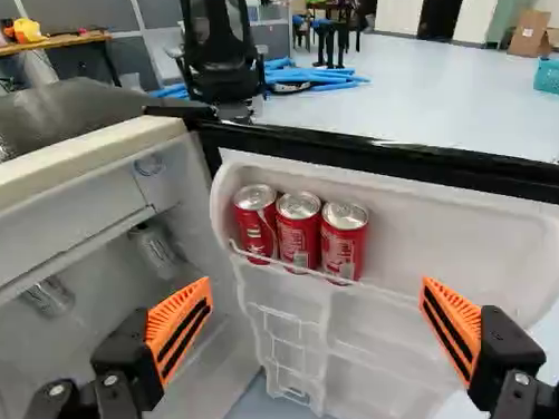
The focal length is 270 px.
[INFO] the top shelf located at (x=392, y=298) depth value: 0.300 meters
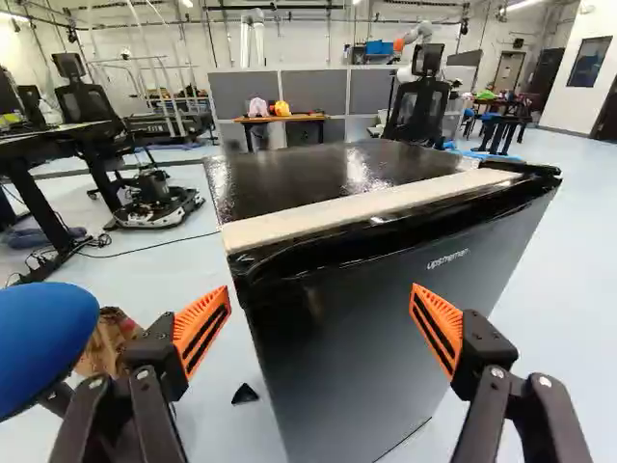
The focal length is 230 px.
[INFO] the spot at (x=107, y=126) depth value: 1.591 meters
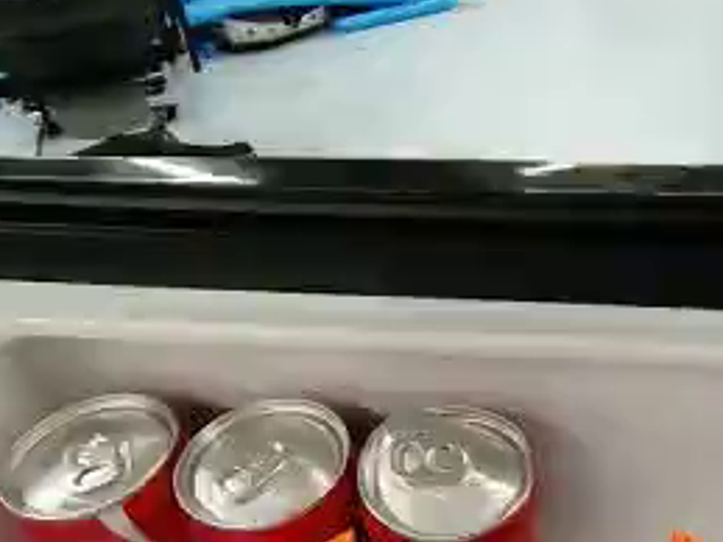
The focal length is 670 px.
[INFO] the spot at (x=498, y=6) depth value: 3.350 meters
